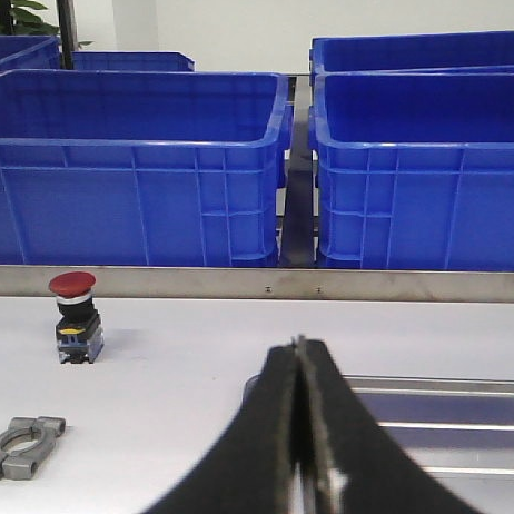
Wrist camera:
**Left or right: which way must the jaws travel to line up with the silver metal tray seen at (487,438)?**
Right

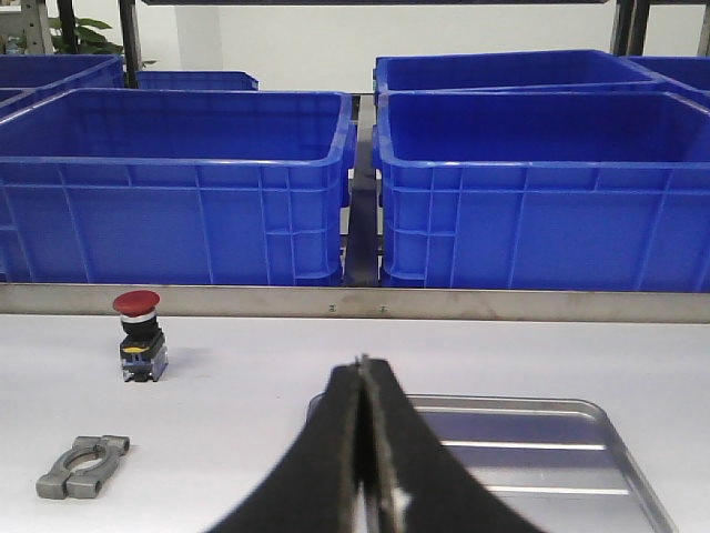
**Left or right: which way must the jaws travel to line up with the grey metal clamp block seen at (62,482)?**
Left

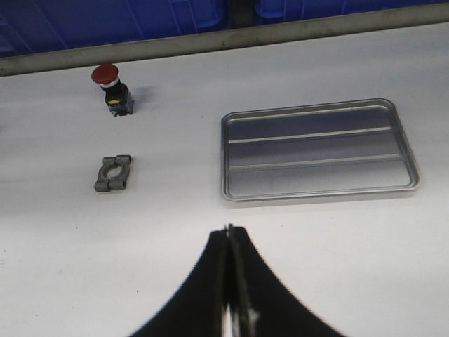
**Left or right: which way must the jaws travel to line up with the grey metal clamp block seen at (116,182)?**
Left

